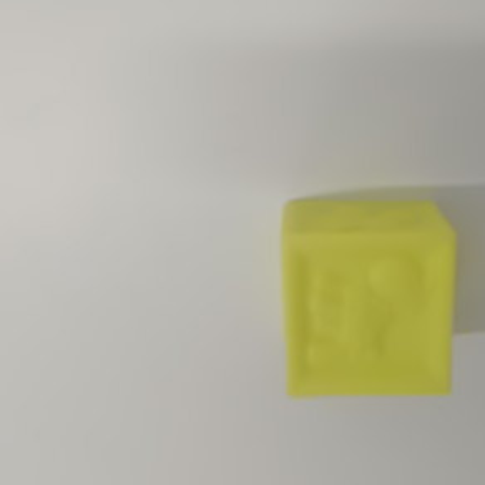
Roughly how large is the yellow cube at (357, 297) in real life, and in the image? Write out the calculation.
Actual size ~ 5.2 cm
Edge pixels: (284, 297), (452, 297)
Size in the image = 452 - 284 = 168 px
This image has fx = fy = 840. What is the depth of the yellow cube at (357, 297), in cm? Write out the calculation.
Depth = focal length * actual size / size in the image = 840 * 5.2 / 168 = 26.0 cm
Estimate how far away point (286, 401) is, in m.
0.326
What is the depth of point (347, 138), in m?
0.296
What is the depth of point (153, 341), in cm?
32.0
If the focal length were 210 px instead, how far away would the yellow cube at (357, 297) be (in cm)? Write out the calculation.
Depth = focal length * actual size / size in the image = 210 * 5.2 / 168 = 6.5 cm
